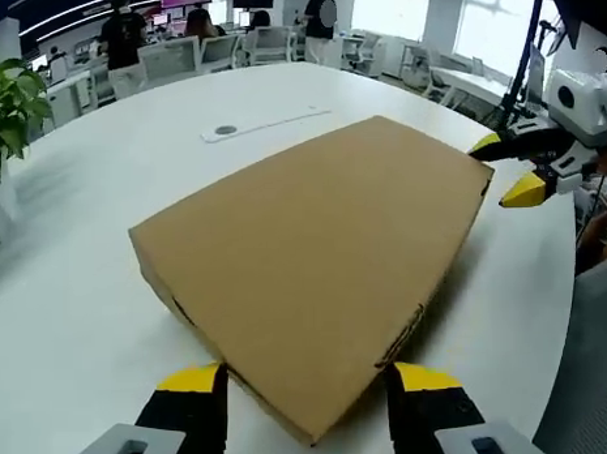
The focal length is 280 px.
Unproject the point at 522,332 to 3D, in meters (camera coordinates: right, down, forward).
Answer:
(0.224, 0.103, 0.200)

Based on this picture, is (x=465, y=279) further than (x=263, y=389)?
Yes

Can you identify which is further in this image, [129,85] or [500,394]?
[129,85]

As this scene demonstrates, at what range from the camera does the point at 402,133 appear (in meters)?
0.26

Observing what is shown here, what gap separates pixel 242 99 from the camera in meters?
0.62

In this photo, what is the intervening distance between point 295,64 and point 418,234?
1135 millimetres

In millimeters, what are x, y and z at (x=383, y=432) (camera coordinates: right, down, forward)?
(55, 141, 146)

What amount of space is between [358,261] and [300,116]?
1.529 feet

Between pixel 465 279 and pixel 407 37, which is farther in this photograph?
pixel 407 37

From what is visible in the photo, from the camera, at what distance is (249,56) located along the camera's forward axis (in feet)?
8.83

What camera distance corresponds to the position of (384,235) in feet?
0.49

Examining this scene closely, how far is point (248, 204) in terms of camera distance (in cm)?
16.1

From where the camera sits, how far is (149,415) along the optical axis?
0.06 m

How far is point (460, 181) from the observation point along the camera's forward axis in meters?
0.20

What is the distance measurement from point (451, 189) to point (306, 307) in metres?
0.15

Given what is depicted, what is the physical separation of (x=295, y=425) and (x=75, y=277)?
283 millimetres

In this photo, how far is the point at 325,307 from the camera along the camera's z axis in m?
0.12

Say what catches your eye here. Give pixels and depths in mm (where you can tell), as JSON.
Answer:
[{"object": "shoe box", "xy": [320, 261], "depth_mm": 133}, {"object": "round white counter", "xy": [52, 326]}]
